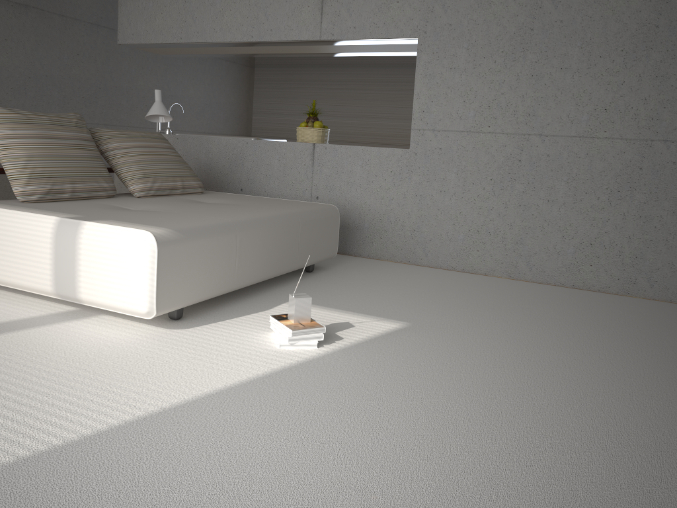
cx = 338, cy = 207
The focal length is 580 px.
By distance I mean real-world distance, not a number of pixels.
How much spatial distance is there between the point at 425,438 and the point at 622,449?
0.69 meters

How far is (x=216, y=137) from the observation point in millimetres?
5975

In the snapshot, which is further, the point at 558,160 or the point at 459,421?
the point at 558,160

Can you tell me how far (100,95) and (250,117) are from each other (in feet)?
11.2

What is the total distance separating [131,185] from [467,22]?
2.98m

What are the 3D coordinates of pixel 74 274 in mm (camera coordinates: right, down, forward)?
(-1377, 349, 3048)

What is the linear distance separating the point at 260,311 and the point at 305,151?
2.40 metres

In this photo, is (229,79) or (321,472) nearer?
(321,472)

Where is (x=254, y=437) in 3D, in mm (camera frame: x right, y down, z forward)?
(-280, 771, 1958)

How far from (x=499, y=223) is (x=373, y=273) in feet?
3.72

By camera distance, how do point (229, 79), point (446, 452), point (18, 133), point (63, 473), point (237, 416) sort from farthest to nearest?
1. point (229, 79)
2. point (18, 133)
3. point (237, 416)
4. point (446, 452)
5. point (63, 473)

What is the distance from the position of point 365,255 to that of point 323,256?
0.89 meters

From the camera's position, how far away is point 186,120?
8943 millimetres

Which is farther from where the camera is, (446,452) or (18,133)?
(18,133)

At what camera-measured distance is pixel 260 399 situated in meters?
2.26

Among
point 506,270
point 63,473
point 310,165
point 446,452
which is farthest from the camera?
point 310,165

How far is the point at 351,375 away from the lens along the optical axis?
255 centimetres

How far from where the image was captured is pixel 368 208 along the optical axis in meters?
5.31

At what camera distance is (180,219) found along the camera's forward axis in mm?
3318

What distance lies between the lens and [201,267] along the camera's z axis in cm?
317

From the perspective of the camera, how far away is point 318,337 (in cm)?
288

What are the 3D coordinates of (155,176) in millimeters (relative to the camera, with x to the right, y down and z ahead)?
(-1403, -232, 4487)

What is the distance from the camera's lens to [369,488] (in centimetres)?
171
